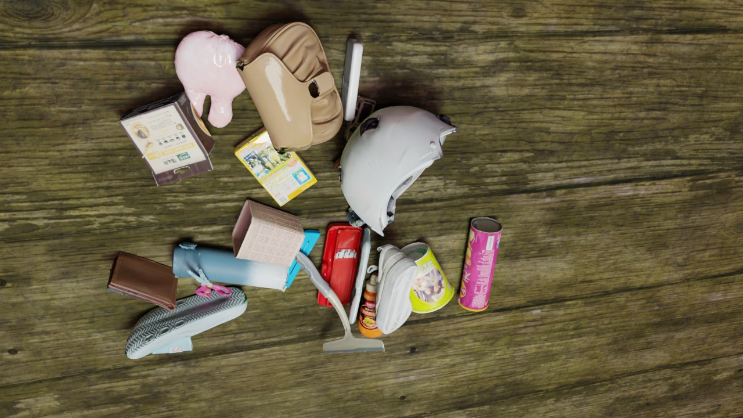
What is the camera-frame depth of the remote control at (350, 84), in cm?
92.7
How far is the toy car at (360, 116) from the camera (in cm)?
97.9
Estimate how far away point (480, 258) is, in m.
1.160
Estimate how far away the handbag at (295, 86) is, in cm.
87.4
